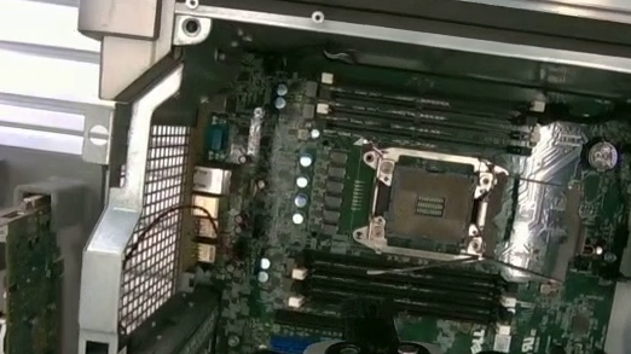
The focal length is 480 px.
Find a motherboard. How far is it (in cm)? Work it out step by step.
Position in the image: (416, 192)
Edges: (193, 200), (626, 229)
Apparent size = sqrt((626 - 193)**2 + (229 - 200)**2) = 434 px
Physical size ~ 30.4 cm
Depth = focal length * physical size / apparent size = 480 * 30.4 / 434 = 33.6 cm
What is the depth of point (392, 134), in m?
0.33
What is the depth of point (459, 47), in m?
0.18
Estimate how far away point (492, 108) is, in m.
0.33
